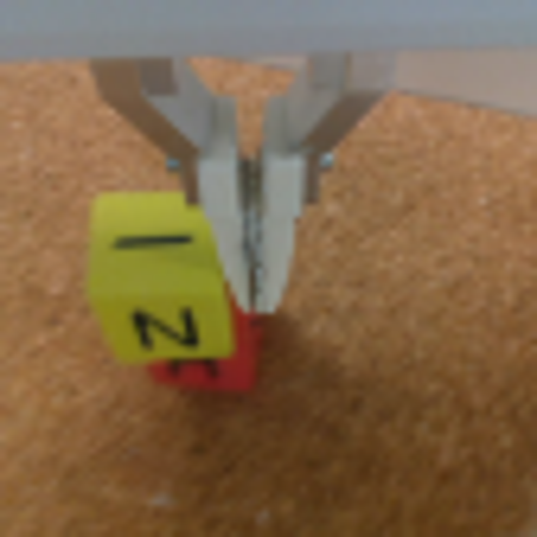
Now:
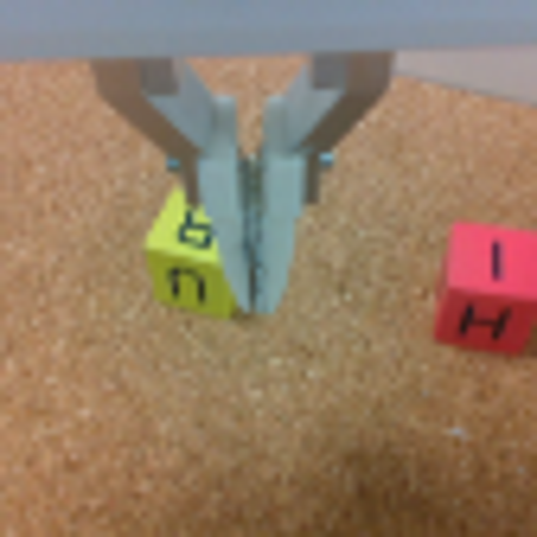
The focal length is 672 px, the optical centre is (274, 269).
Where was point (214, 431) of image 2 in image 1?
out of view
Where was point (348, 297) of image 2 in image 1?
[53, 331]
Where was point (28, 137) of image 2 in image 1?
out of view
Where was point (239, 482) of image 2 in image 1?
out of view
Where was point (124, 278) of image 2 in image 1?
out of view
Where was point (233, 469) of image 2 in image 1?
out of view
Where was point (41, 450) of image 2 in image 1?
out of view
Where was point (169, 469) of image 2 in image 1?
out of view
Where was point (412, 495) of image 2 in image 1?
out of view
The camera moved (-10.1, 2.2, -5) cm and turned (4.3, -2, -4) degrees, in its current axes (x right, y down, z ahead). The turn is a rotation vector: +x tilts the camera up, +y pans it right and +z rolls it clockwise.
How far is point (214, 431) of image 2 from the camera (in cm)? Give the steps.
Same point in image 1: out of view, so can't triangulate
Depth ≈ 24.4 cm
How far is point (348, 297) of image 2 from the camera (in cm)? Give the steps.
Same point in image 1: (53, 331)
Lens distortion: small
Corrected for the turn = (53, 331) rotated by (-4.3, 2, 4) degrees = (71, 367)
Disparity in x = 71 - 348 = -277 px
Pixels from centre = 71 - 274 = -203 px
Depth = (focal length × move right - pixels from centre × move ahead) / disparity = (672 × (-10.1) - (-203) × (-5)) / (-277) = (-6787.2 - 1015) / (-277) = -7802.2 / (-277) = 28.2 cm
